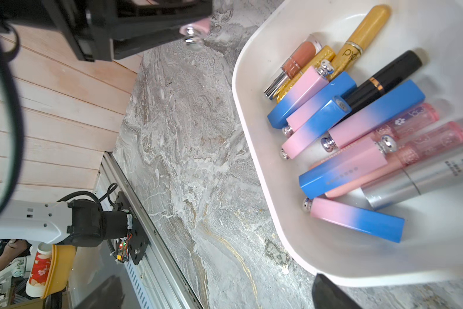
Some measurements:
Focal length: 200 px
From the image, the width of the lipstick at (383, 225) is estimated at 0.8 inches.
